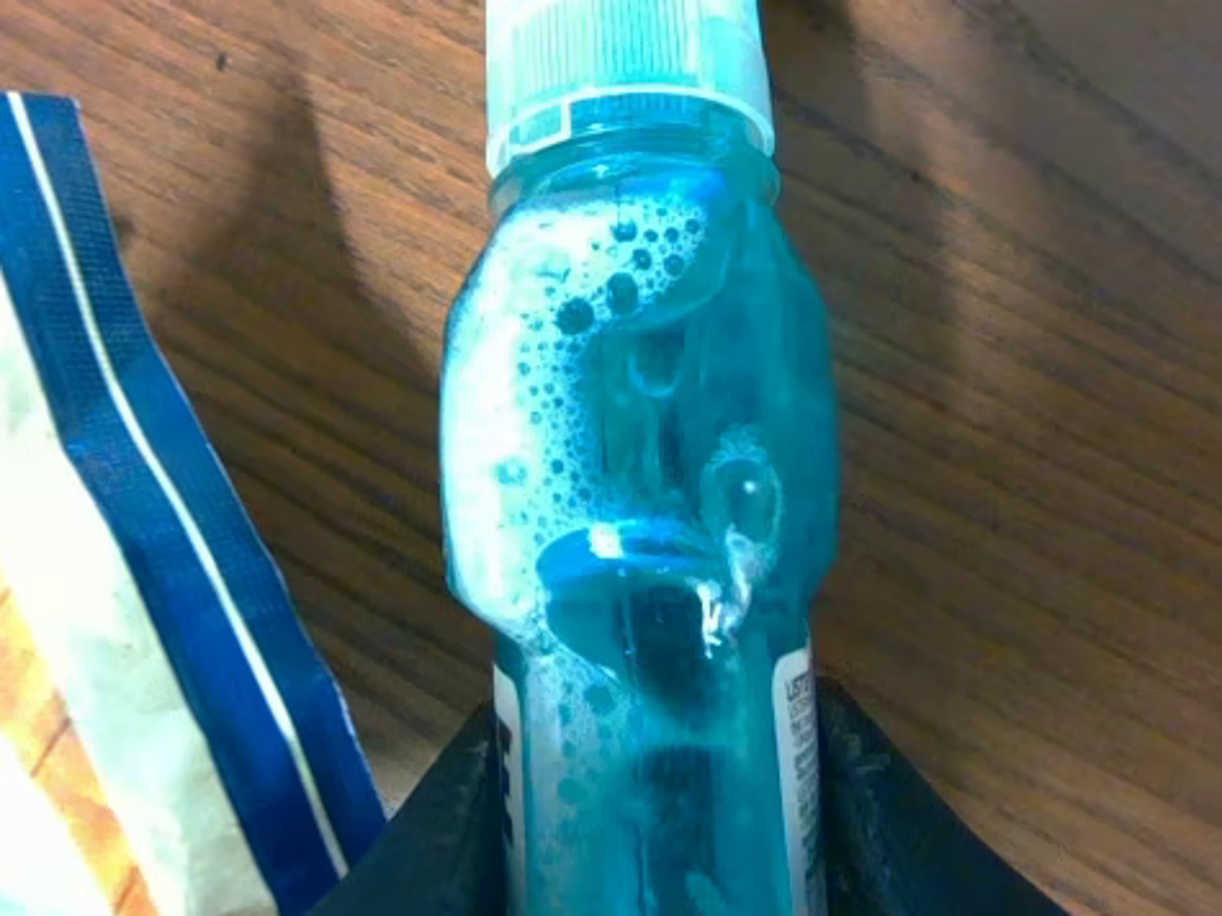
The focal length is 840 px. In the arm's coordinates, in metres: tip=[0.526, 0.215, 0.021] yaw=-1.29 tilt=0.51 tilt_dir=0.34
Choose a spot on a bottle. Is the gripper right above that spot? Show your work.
Bottle: at (639, 415)
Where the gripper would land: (633, 765)
Offset right in the image ~ 0.001 m
Offset up in the image ~ 0.037 m
Image right, in the arm's axes = (cos(yaw), sin(yaw)) = (cos(-1.29), sin(-1.29)) = (0.277, -0.961)
Image up, in the arm's axes = (-sin(yaw), cos(yaw)) = (0.961, 0.277)
Move = offset right * image right + offset up * image up = 0.001 * (0.277, -0.961) + 0.037 * (0.961, 0.277) = (0.036, 0.009) m
Target = tip + move = (0.526, 0.215) + (0.036, 0.009) = (0.562, 0.224) m
Length of the move = sqrt(0.036**2 + 0.009**2) = 0.037 m
Lined up (within 0.02 m)? 0.037 >= 0.02, so no
